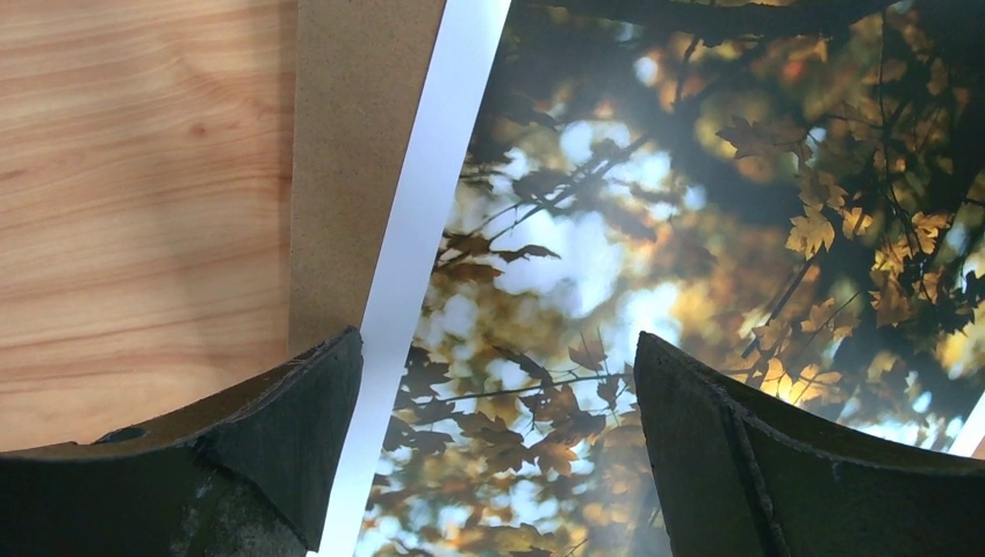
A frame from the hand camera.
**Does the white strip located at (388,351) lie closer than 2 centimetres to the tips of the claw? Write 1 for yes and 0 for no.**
0

